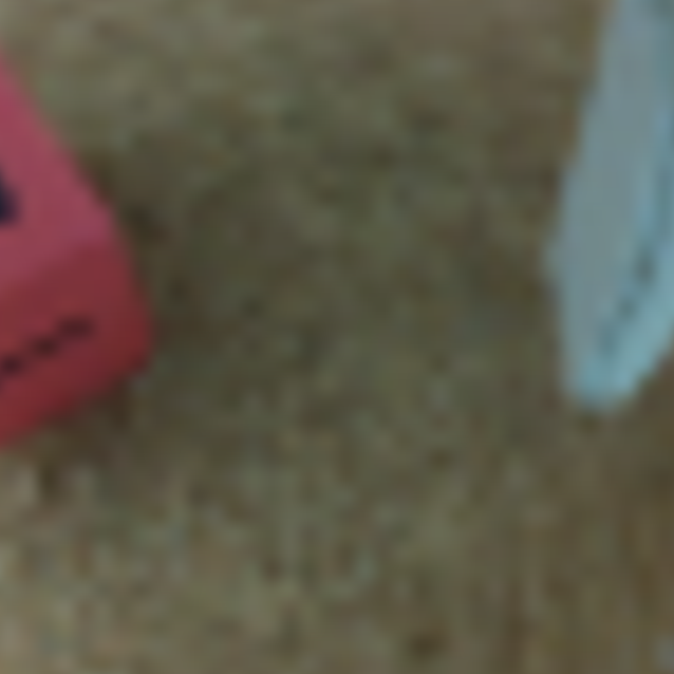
Along the viewing direction, how far away is the spot at pixel (x=28, y=365)? The spot at pixel (x=28, y=365) sits 24.1 cm from the camera.
I want to know how far the spot at pixel (x=234, y=533) is from the camera. The spot at pixel (x=234, y=533) has a depth from the camera of 24.6 cm.
How far is the spot at pixel (x=271, y=196) from me, looking through this camera? Looking through the camera, the spot at pixel (x=271, y=196) is about 26.9 cm away.
60 cm: is the spot at pixel (x=252, y=571) farther than that from the camera? no
For this image, determine the depth of the spot at pixel (x=271, y=102). The estimated depth of the spot at pixel (x=271, y=102) from the camera is 27.6 cm.
Depth to the spot at pixel (x=439, y=196), please. From the look of it, the spot at pixel (x=439, y=196) is 26.9 cm from the camera.
Depth estimate for the spot at pixel (x=533, y=9), please. Relative to the camera, the spot at pixel (x=533, y=9) sits at a depth of 28.3 cm.
